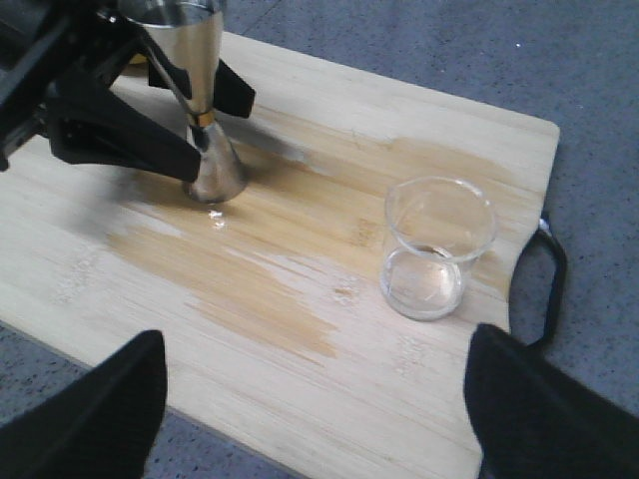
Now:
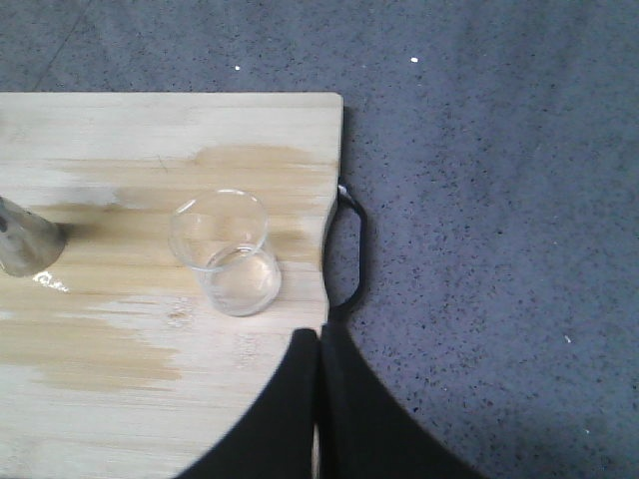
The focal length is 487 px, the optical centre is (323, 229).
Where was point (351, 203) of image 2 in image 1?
[551, 242]
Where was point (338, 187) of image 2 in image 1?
[540, 220]
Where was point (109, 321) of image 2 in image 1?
[273, 274]
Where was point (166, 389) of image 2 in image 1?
[317, 364]
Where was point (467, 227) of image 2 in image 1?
out of view
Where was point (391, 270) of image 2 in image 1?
[581, 331]
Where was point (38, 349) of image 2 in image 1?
[199, 276]
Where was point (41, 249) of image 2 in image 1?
[225, 182]
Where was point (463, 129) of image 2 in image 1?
out of view
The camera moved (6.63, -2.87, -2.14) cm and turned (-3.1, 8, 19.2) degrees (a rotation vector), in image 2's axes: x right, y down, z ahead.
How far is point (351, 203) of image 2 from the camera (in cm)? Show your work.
In image 1: (551, 242)
Lens distortion: small
Corrected for the turn = (551, 242) rotated by (3.1, -8, -19.2) degrees = (462, 155)
Parallax in x = 462 - 351 = 111 px
Pixels from centre = 462 - 323 = 139 px
Depth = (focal length * move right - pixels from centre * move ahead) / parallax = (487 * 6.63 - 139 * (-2.14)) / 111 = (3228.81 - (-297.46)) / 111 = 3526.27 / 111 = 31.8 cm
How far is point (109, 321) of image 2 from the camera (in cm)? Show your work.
In image 1: (273, 274)
Lens distortion: small
Corrected for the turn = (273, 274) rotated by (3.1, -8, -19.2) degrees = (218, 274)
Parallax in x = 218 - 109 = 109 px
Pixels from centre = 218 - 323 = -105 px
Depth = (focal length * move right - pixels from centre * move ahead) / parallax = (487 * 6.63 - (-105) * (-2.14)) / 109 = (3228.81 - 224.7) / 109 = 3004.11 / 109 = 27.6 cm
